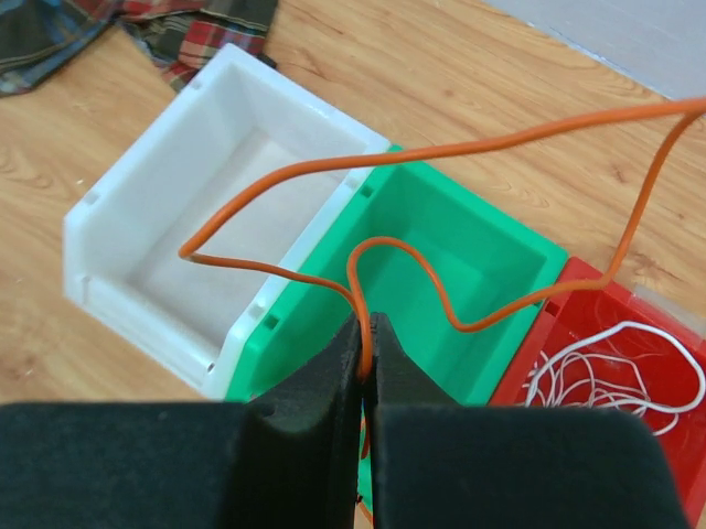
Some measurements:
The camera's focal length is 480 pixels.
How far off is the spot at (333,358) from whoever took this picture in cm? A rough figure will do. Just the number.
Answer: 10
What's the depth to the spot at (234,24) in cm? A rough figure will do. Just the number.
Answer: 38
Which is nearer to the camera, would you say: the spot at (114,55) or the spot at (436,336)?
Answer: spot at (436,336)
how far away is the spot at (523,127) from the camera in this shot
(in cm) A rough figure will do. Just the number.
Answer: 37
